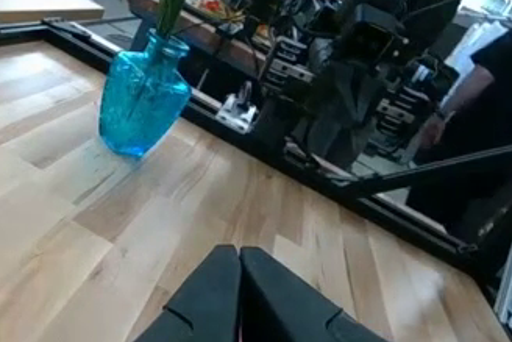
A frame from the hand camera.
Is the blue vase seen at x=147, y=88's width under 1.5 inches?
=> no
